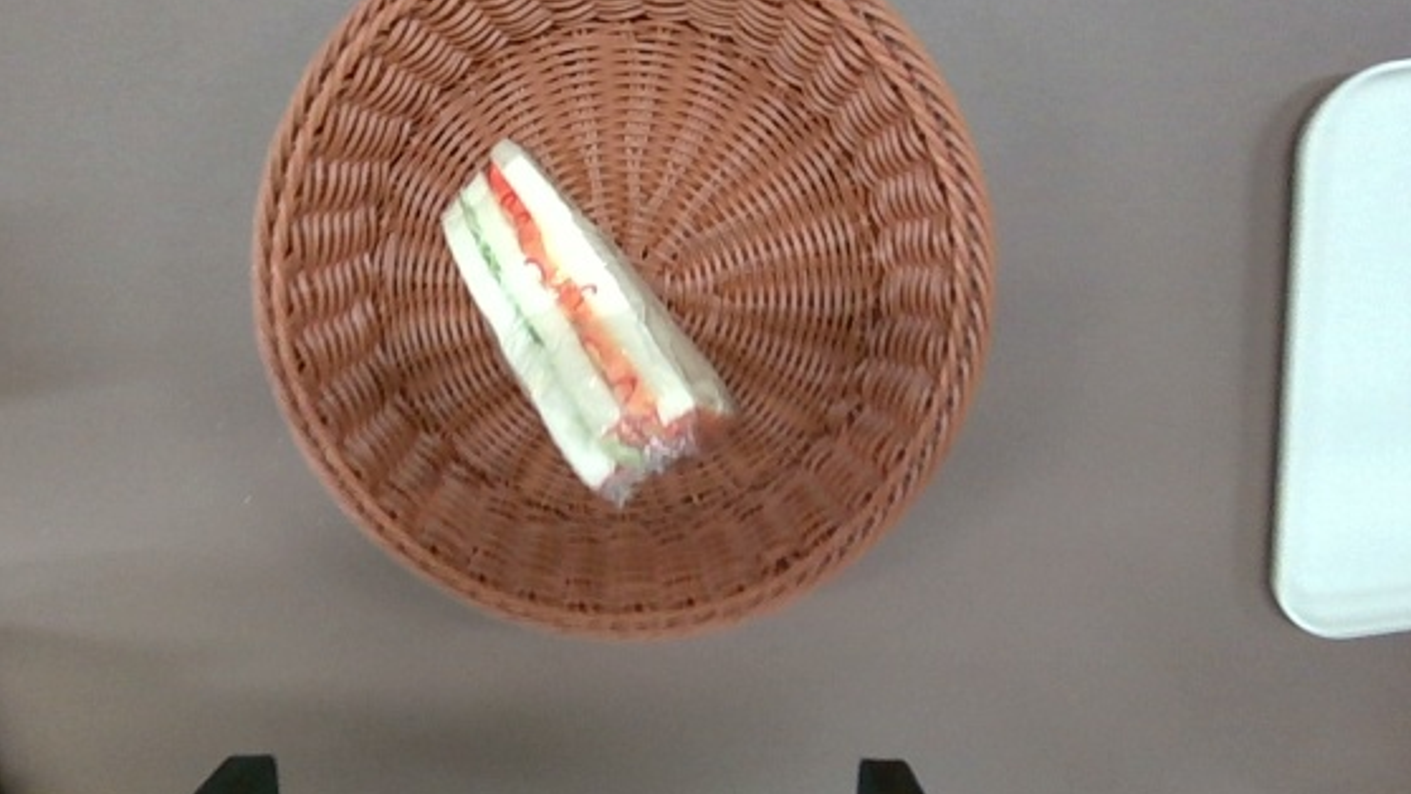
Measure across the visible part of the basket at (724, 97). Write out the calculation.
Real size ≈ 28.6 cm
Edges: (256, 265), (989, 265)
Size in pixels = 989 − 256 = 733 px
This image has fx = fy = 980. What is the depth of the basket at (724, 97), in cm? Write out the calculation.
Depth = focal length × real size ÷ size in pixels = 980 × 28.6 ÷ 733 = 38.2 cm
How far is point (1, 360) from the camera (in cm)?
45.4
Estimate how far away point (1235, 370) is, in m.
0.450
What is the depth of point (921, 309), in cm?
40.3
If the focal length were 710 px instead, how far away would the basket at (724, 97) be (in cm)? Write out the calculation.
Depth = focal length × real size ÷ size in pixels = 710 × 28.6 ÷ 733 = 27.7 cm
